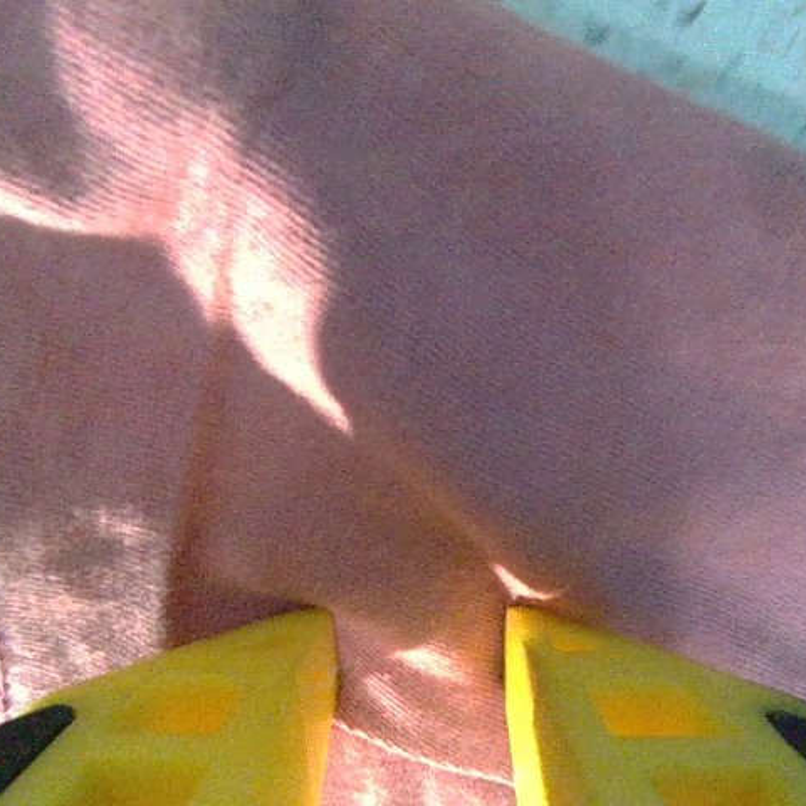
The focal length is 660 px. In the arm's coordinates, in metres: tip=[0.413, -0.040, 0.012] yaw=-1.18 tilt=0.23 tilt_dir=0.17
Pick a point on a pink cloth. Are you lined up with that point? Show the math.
Pink cloth: at (417, 674)
Where the gripper would land: (416, 642)
Offset right in the image ≈ -0.001 m
Offset up in the image ≈ -0.004 m
Image right, in the arm's axes = (cos(yaw), sin(yaw)) = (cos(-1.18), sin(-1.18)) = (0.381, -0.925)
Image up, in the arm's axes = (-sin(yaw), cos(yaw)) = (0.925, 0.381)
Move = offset right × image right + offset up × image up = -0.001 × (0.381, -0.925) + (-0.004) × (0.925, 0.381) = (-0.004, -0.001) m
Goal = tip + move = (0.413, -0.040) + (-0.004, -0.001) = (0.409, -0.041) m
Distance to move = √((-0.004)² + (-0.001)²) = 0.004 m
Lined up (within 0.02 m)? 0.004 < 0.02, so yes
